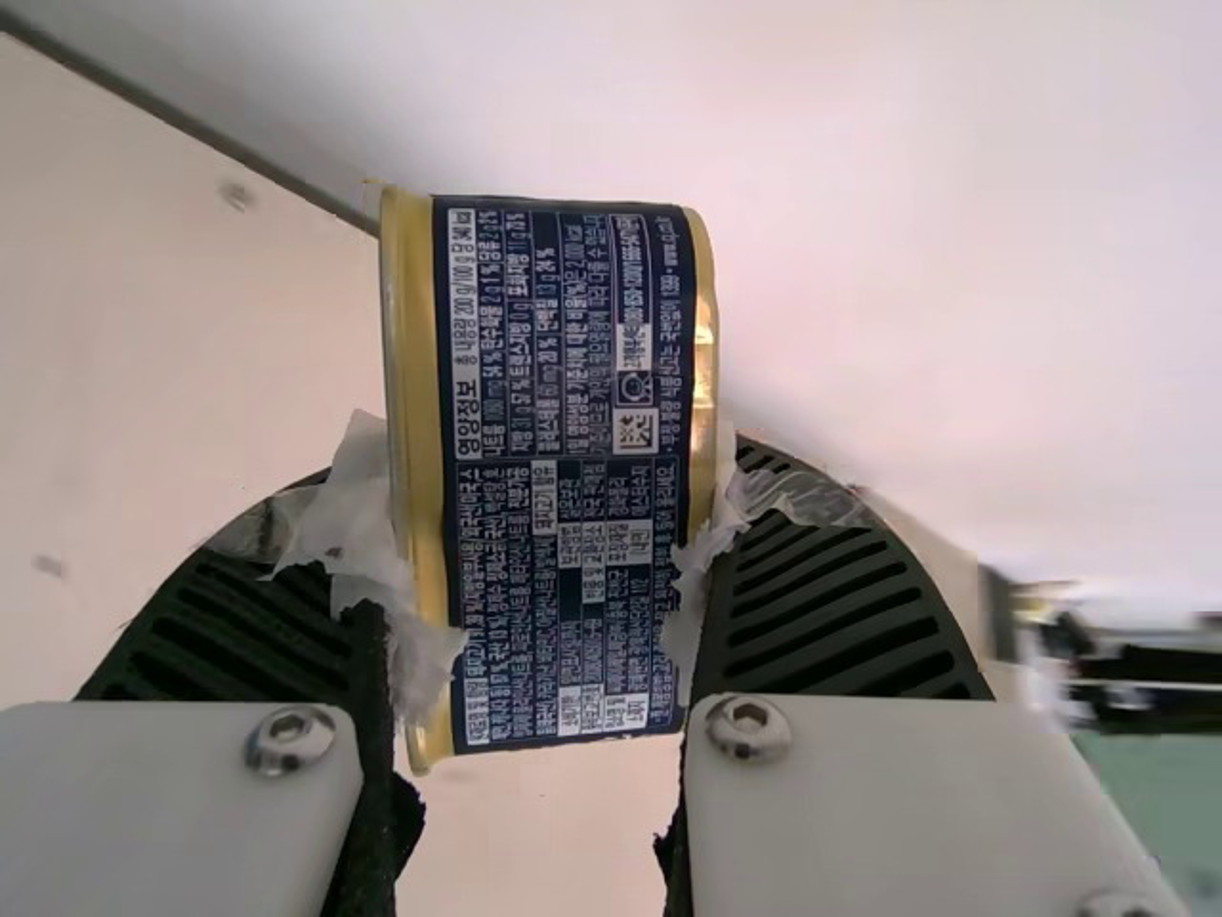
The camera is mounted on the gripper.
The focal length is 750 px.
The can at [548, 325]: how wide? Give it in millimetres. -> Just about 46 mm.
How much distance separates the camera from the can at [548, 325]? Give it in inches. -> Somewhere near 4.0 in.
